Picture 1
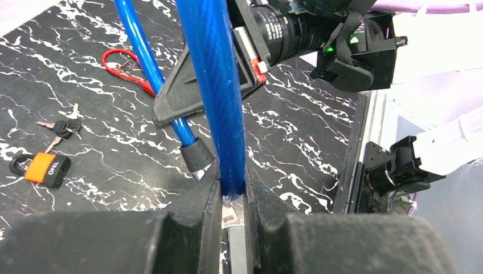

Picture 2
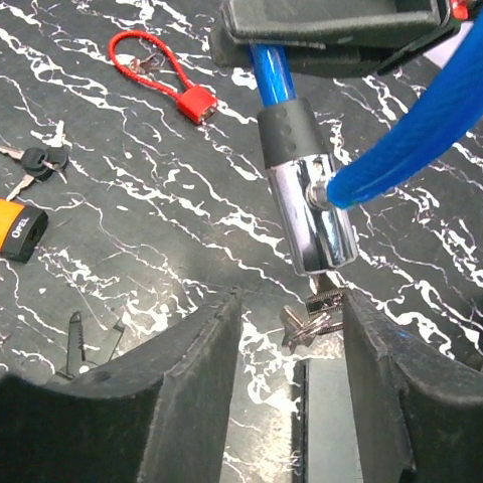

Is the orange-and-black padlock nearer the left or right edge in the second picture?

left

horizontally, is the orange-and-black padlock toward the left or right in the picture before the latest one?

left

